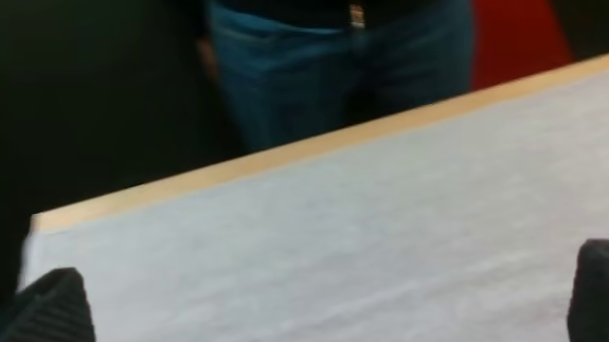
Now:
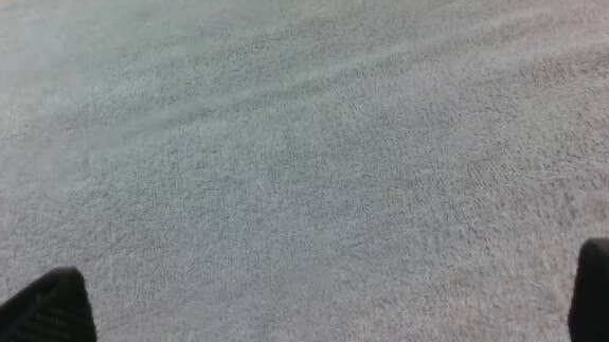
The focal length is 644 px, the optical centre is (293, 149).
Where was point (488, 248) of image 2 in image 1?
out of view
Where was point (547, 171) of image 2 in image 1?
out of view
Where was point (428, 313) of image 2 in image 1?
out of view
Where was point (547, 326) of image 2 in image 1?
out of view
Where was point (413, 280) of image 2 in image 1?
out of view
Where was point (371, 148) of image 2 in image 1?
out of view
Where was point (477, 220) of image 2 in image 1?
out of view
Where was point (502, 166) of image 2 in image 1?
out of view
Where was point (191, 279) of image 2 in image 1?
out of view
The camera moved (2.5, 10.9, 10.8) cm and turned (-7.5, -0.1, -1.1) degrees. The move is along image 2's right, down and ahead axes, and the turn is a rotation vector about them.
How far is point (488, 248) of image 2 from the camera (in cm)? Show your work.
Same point in image 1: out of view, so can't triangulate
Depth by eye: about 32.4 cm
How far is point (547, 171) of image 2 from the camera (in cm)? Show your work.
Same point in image 1: out of view, so can't triangulate
Depth by eye: about 34.6 cm
